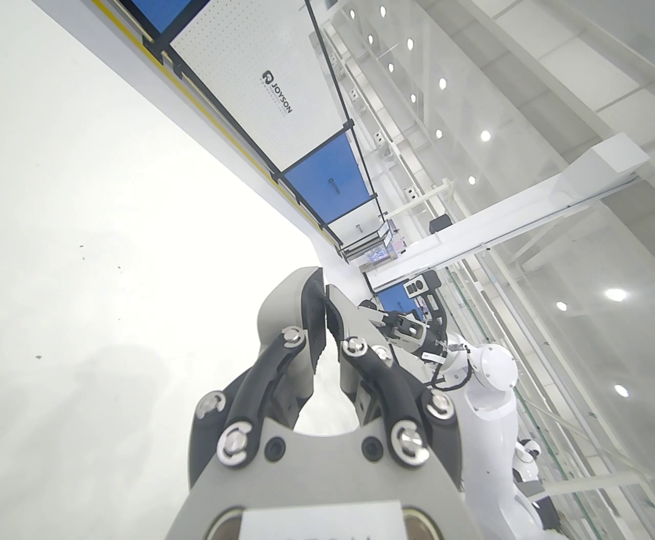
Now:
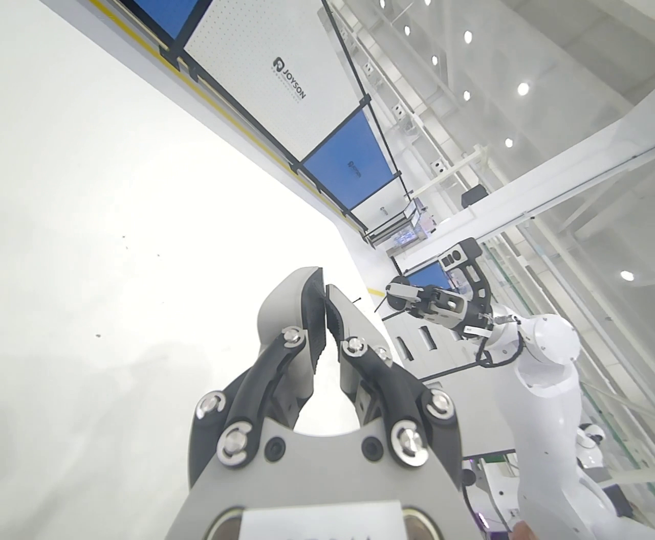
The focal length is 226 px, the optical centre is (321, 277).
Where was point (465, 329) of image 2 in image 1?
[423, 355]
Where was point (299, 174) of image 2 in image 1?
[279, 184]
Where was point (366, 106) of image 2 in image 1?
[349, 130]
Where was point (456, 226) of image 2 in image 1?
[423, 250]
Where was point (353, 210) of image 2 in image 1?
[330, 225]
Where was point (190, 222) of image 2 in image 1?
[155, 231]
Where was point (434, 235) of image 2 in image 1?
[403, 256]
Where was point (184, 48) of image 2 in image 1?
[170, 43]
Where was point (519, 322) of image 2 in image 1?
[468, 351]
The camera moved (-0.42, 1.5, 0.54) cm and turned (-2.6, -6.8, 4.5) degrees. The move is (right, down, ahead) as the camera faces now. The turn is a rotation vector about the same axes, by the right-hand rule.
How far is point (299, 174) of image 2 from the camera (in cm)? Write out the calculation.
Same point in image 1: (279, 184)
Lens distortion: small
Corrected for the turn = (279, 184) rotated by (2.6, 6.8, -4.5) degrees = (298, 176)
Parallax in y = 176 - 174 = 2 px, too small to triangulate
Estimated depth ≈ 217.4 cm
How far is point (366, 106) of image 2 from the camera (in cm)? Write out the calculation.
Same point in image 1: (349, 130)
Lens distortion: small
Corrected for the turn = (349, 130) rotated by (2.6, 6.8, -4.5) degrees = (365, 109)
Parallax in y = 109 - 106 = 3 px, too small to triangulate
Estimated depth ≈ 187.7 cm
